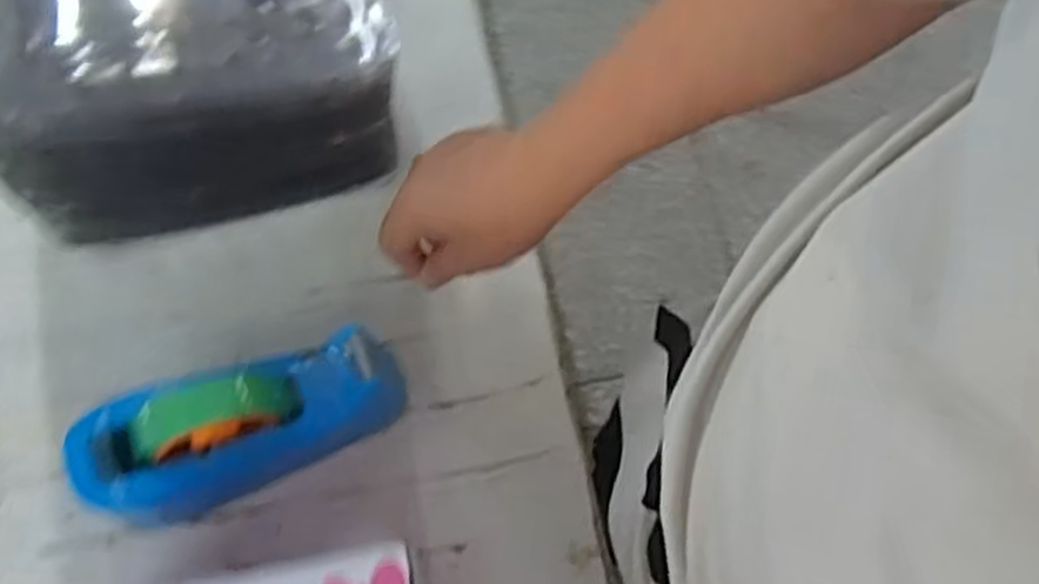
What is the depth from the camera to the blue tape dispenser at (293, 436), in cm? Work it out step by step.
Opposite edges: (70, 486), (403, 376)
True size across the line of sight ≈ 22.5 cm
Size in pixels = sqrt((403 - 70)^2 + (486 - 376)^2) = 351 px
Focal length ≈ 920 px
Depth = focal length * true size / size in pixels = 920 * 22.5 / 351 = 59.0 cm
